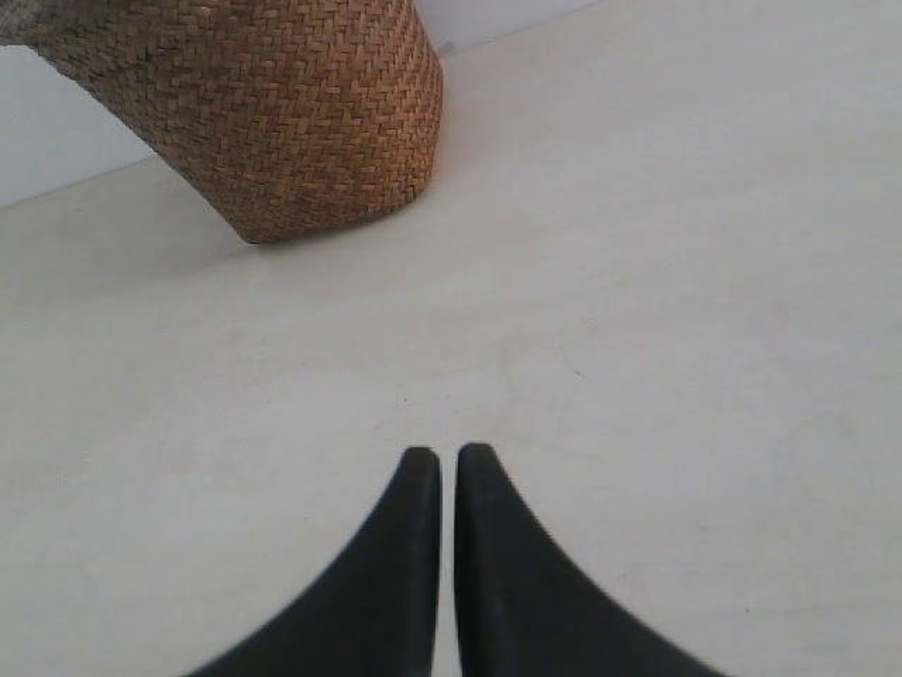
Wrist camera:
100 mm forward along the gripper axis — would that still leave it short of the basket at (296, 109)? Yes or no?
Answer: Yes.
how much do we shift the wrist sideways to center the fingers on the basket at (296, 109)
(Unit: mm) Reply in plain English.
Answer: The off-center distance of the basket at (296, 109) from the gripper centerline is 87 mm to the left.
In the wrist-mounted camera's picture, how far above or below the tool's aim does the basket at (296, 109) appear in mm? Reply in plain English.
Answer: Aligning the fingers with the basket at (296, 109), as seen in the wrist camera, takes a vertical move of 39 mm up.
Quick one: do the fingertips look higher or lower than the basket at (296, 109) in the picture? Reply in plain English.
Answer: The fingertips are lower in the picture.
